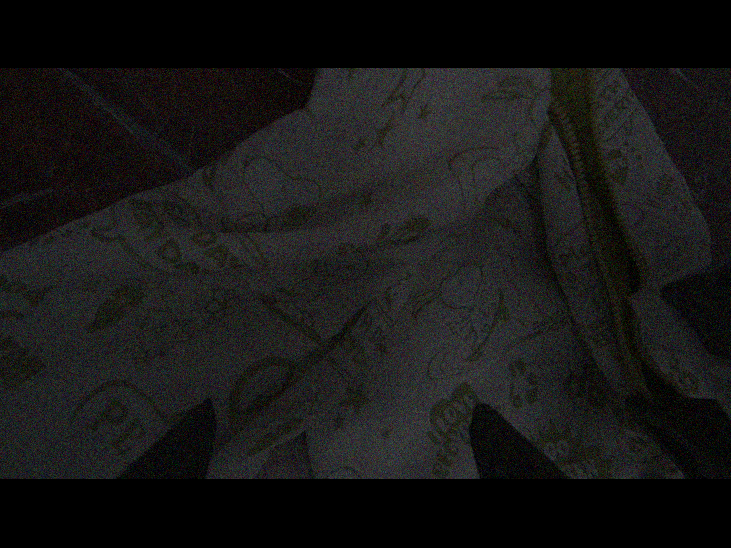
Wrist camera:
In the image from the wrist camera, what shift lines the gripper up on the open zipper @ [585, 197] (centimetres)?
Right: 14.7 cm, up: 3.8 cm
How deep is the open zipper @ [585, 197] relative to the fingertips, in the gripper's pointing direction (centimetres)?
10.6 cm
